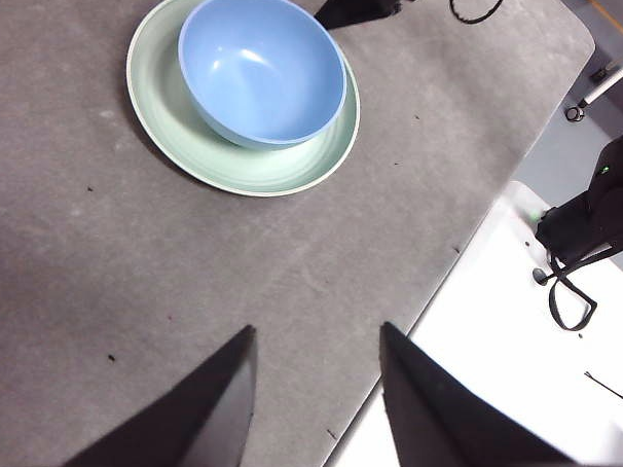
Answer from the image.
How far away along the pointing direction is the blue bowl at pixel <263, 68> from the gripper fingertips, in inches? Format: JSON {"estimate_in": 14.5}
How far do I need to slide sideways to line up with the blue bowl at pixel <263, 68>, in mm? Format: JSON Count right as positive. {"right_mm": -55}
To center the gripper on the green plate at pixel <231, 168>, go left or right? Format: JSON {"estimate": "left"}
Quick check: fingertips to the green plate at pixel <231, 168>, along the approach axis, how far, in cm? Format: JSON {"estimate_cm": 28.1}
